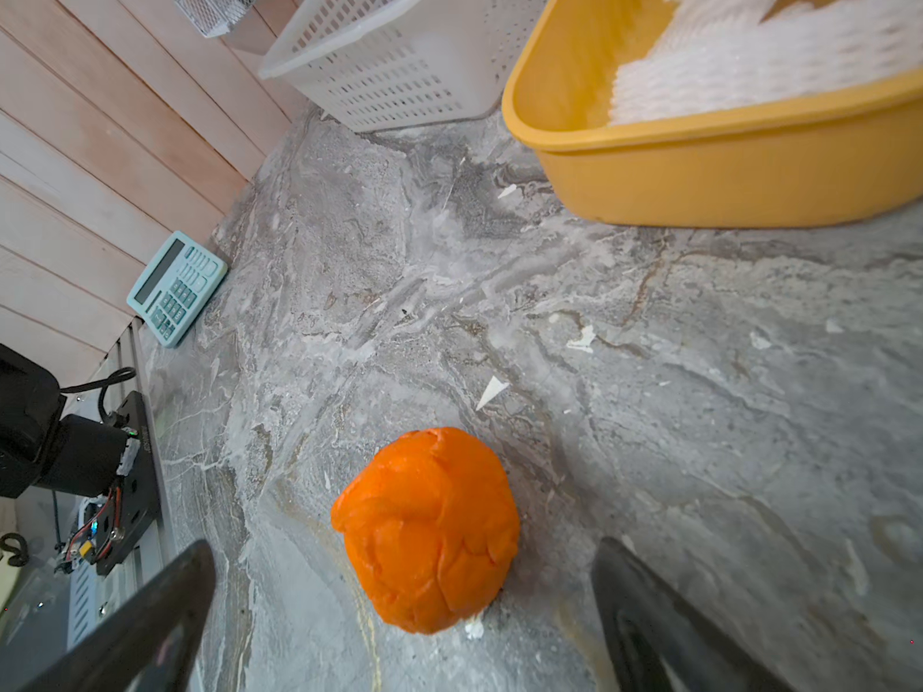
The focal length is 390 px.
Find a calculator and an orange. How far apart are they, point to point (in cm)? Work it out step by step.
Calculator: at (177, 282), depth ≈ 51.0 cm
Orange: at (424, 515), depth ≈ 12.1 cm
Gap across the image ≈ 33.1 cm
Depth gap = 51.0 - 12.1 = 38.9 cm
Straight-line distance = sqrt(gap across the image^2 + depth gap^2) = sqrt(33.1^2 + 38.9^2) = 51.1 cm
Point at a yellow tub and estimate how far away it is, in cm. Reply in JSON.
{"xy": [820, 160], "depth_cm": 11.9}
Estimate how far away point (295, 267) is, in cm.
38.7
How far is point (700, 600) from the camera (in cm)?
12.1
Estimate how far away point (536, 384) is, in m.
0.184
